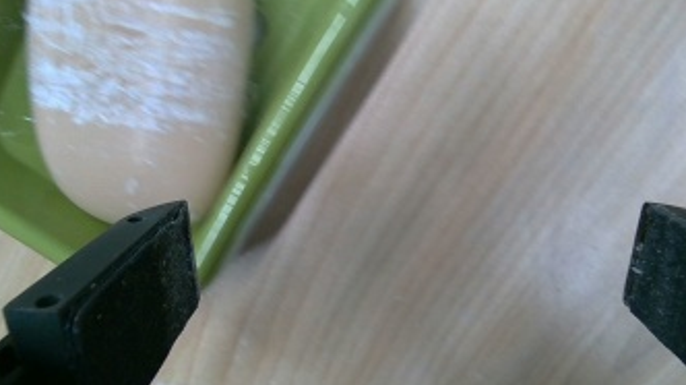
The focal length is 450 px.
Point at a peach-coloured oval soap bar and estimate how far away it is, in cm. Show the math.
Pixel: (139, 36)
Opposite edges: (32, 92), (242, 92)
Size in the image = 242 − 32 = 210 px
Physical size ≈ 5.2 cm
Distance = focal length × physical size / size in the image = 450 × 5.2 / 210 = 11.1 cm
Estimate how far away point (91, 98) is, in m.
0.109
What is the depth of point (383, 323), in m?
0.158
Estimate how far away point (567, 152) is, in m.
0.138
